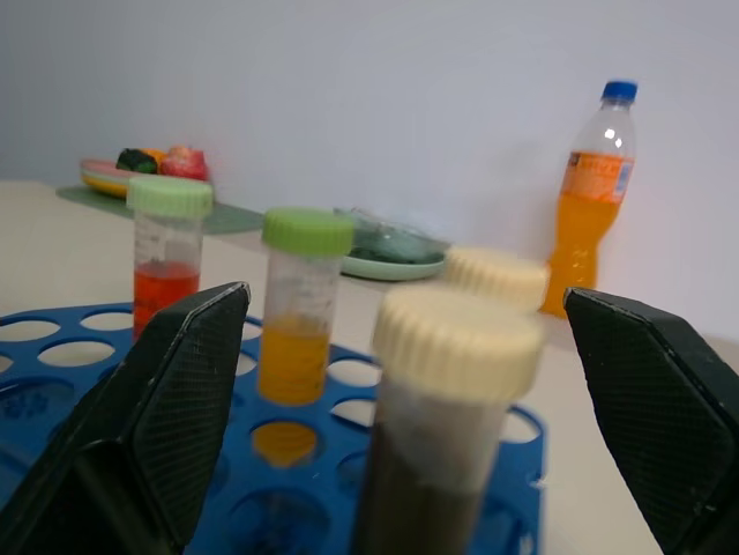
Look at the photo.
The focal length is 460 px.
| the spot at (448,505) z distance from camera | 3.5 inches |
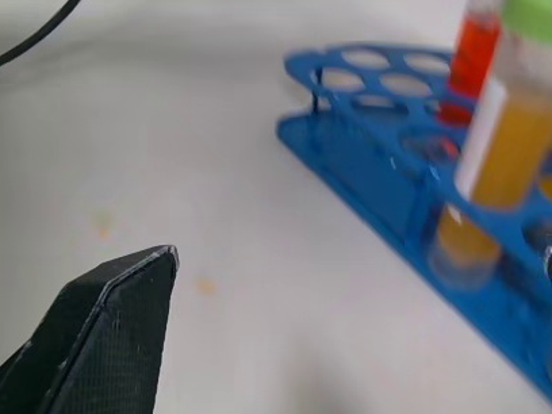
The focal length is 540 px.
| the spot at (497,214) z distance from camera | 7.5 inches |
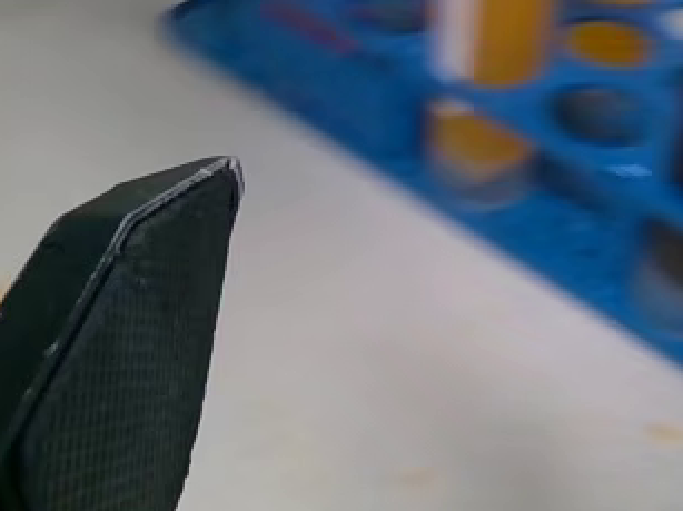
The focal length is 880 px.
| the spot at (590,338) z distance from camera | 8.7 inches |
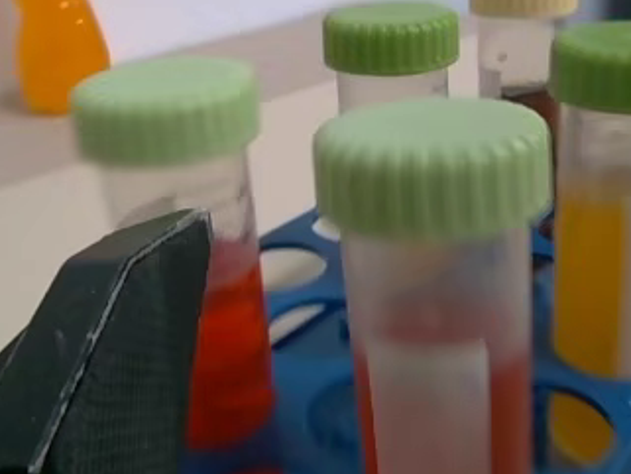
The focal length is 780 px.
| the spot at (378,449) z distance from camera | 5.1 inches |
